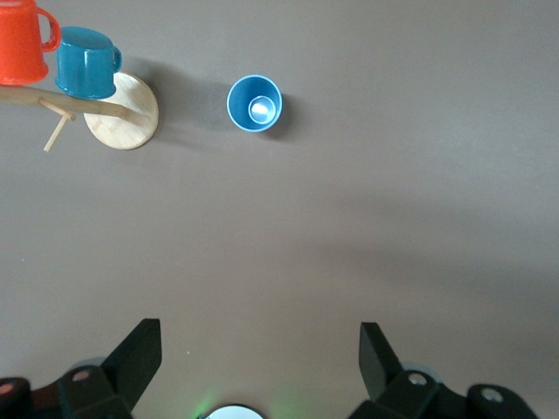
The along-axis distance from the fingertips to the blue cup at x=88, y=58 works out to 28.7 centimetres.
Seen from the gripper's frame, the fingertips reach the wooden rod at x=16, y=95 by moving 27.3 centimetres to the left, 17.0 centimetres up and 20.8 centimetres forward.
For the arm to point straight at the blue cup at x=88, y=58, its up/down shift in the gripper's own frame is 23.6 centimetres up.
